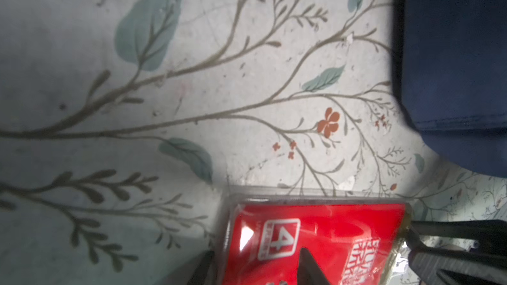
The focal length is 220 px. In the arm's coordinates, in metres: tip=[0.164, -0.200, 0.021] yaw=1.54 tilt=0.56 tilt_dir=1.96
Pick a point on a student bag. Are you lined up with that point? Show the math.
Student bag: at (473, 46)
Going straight down, the gripper lands at: (252, 260)
Gap right in the picture: about 0.093 m
Gap up in the picture: about 0.085 m
Picture right, in the arm's axes = (cos(yaw), sin(yaw)) = (cos(1.54), sin(1.54)) = (0.031, 1.000)
Picture up, in the arm's axes = (-sin(yaw), cos(yaw)) = (-1.000, 0.031)
Move = gap right * picture right + gap up * picture up = 0.093 * (0.031, 1.000) + 0.085 * (-1.000, 0.031) = (-0.082, 0.096) m
New position = tip + move = (0.164, -0.200) + (-0.082, 0.096) = (0.082, -0.104) m
Distance to move = sqrt((-0.082)^2 + 0.096^2) = 0.126 m
Lined up (within 0.02 m)? 0.126 >= 0.02, so no
